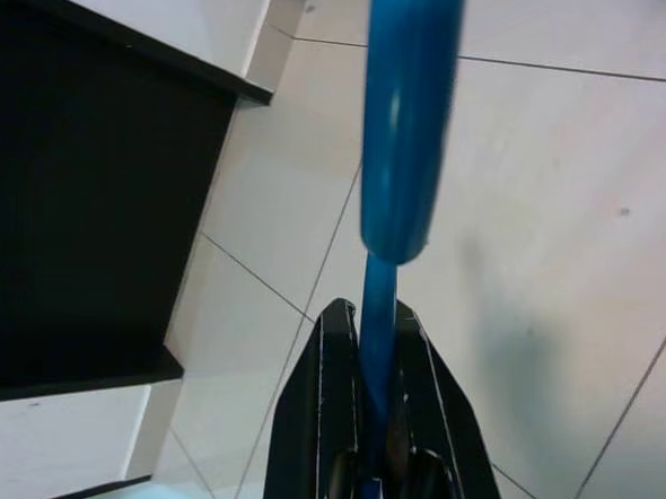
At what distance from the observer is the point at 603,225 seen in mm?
608

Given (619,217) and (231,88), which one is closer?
(619,217)

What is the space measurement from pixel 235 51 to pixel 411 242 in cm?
105.8

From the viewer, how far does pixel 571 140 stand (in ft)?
2.12

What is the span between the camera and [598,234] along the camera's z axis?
2.004 feet

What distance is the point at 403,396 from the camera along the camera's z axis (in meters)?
0.07

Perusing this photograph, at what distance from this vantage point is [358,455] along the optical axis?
6.7 cm

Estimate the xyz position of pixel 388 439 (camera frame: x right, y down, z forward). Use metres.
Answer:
(0.009, 0.032, 0.078)

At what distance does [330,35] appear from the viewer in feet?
3.25

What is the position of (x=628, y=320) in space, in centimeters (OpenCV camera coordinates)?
(37.3, 8.9, 57.8)

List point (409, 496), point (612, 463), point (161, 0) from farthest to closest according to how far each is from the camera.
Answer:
point (161, 0)
point (612, 463)
point (409, 496)

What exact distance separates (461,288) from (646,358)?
0.26 meters

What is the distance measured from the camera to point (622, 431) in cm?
56.8

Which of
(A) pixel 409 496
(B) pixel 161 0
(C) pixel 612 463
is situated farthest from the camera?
(B) pixel 161 0

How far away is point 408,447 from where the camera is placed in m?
0.07

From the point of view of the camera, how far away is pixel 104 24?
2.755 ft

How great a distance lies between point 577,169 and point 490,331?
0.26 meters

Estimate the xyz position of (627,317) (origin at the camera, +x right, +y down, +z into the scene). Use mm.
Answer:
(372, 87, 579)

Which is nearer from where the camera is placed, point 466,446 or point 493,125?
point 466,446

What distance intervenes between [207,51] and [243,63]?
3.45 inches

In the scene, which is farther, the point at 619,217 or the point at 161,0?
the point at 161,0

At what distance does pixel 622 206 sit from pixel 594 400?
0.838 feet

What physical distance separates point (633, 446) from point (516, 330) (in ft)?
0.64
